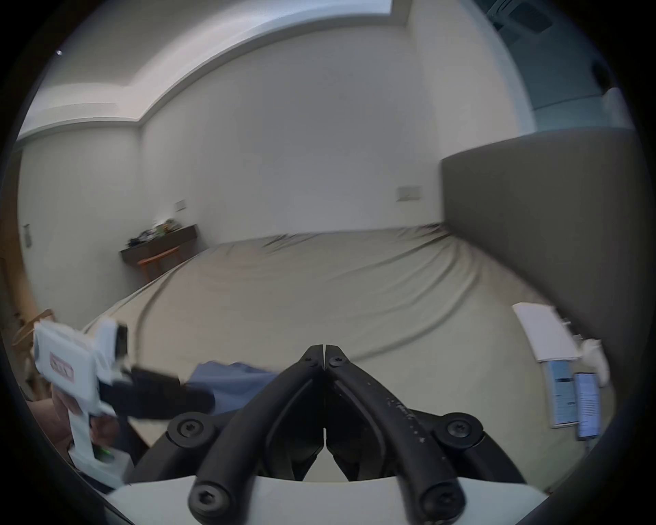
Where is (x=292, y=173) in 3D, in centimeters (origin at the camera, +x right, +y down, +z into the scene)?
(-26.6, -68.0, 135.3)

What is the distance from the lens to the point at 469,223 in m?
0.821

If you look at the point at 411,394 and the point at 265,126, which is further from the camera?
the point at 265,126

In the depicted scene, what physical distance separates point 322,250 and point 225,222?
110.5 centimetres

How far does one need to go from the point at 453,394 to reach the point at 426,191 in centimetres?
133.2

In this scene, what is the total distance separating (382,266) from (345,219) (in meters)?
0.736

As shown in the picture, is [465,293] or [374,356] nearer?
[374,356]

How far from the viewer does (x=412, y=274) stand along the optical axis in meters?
0.664

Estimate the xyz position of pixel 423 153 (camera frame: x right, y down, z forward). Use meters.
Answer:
(0.678, -0.778, 1.131)

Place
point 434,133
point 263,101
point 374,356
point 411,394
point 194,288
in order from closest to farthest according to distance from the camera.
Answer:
1. point 411,394
2. point 374,356
3. point 194,288
4. point 434,133
5. point 263,101

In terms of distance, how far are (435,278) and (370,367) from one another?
42.8 cm

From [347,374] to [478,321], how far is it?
1.572 feet

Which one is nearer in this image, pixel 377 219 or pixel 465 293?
pixel 465 293

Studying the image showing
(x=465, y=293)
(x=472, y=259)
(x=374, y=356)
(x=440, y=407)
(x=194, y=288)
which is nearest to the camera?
(x=440, y=407)

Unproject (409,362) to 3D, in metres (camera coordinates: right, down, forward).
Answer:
(0.157, 0.192, 0.324)

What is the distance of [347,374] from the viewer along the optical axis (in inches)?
2.97

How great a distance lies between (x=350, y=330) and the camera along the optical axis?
0.444 meters

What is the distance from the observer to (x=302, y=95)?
1112 mm

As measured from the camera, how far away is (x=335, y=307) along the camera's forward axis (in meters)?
0.545

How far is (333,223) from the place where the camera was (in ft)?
4.739

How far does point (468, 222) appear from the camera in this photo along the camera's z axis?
2.744 ft

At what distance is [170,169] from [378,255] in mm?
2283

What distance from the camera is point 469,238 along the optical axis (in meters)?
0.839
